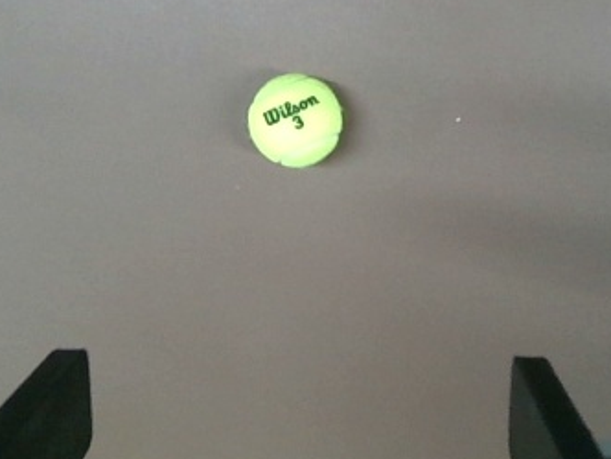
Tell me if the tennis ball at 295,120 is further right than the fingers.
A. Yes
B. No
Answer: B. No
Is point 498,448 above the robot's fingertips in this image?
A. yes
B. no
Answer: B. no
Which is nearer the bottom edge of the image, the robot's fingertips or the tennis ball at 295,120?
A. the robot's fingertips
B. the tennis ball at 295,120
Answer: A. the robot's fingertips
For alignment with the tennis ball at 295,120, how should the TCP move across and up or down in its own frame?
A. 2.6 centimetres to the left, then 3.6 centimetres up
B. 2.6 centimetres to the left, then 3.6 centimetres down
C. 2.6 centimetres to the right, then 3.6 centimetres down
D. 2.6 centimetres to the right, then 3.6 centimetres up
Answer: A. 2.6 centimetres to the left, then 3.6 centimetres up
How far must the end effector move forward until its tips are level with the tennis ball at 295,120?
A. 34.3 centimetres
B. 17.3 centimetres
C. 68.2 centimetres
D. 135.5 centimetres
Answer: A. 34.3 centimetres
